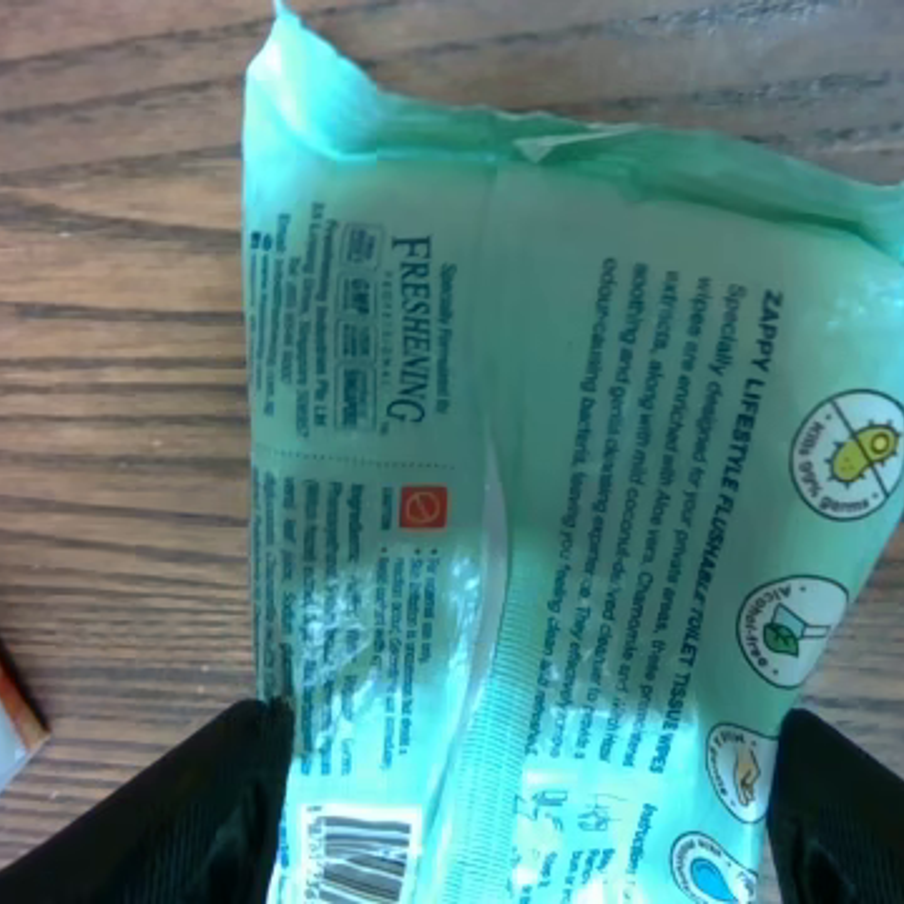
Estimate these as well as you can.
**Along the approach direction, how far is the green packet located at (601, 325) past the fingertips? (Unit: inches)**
Around 0.3 inches

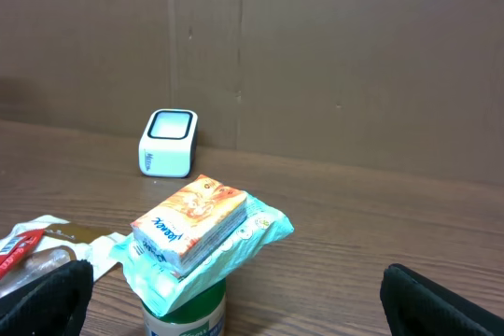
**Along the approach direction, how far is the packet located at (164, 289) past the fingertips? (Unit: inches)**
Around 2.8 inches

